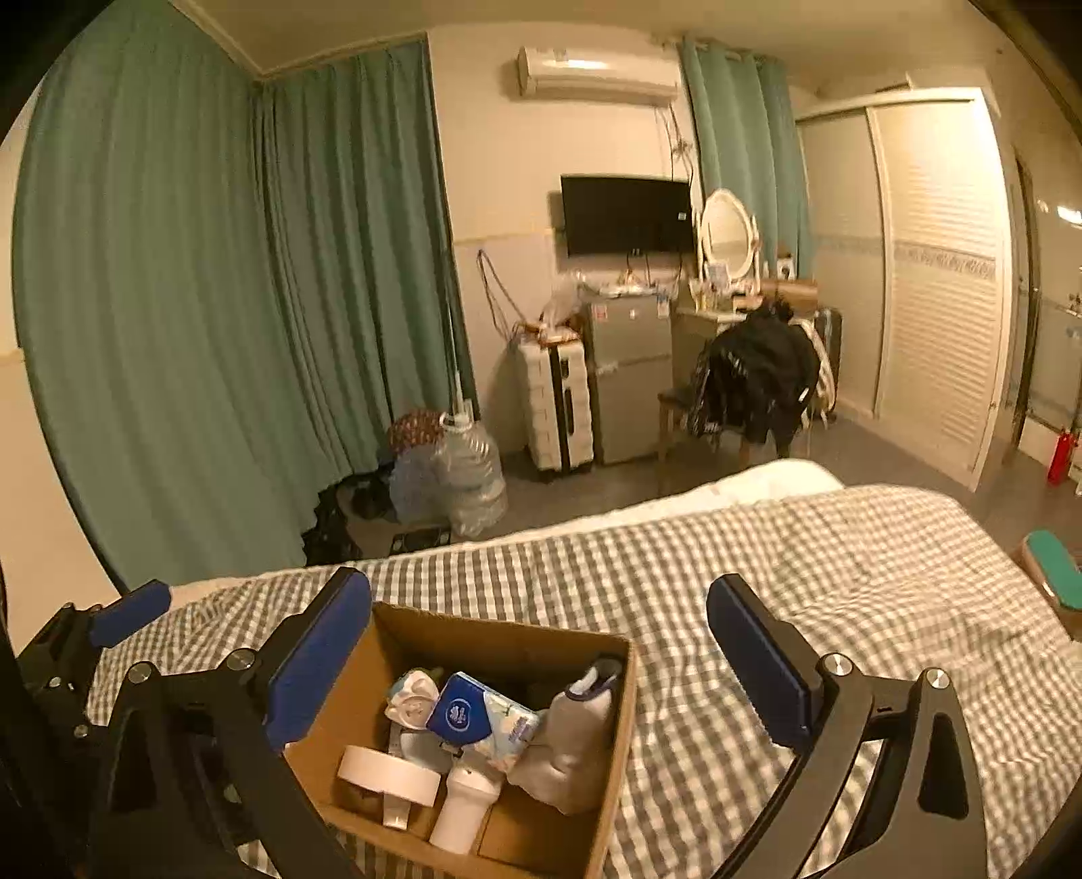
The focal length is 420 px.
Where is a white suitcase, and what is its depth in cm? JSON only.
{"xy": [554, 373], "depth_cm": 171.5}
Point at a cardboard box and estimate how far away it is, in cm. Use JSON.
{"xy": [411, 636], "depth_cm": 30.2}
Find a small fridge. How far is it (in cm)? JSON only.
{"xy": [629, 334], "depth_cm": 175.5}
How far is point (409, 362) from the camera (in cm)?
209.1
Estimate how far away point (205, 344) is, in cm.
101.6
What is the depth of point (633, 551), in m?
0.459
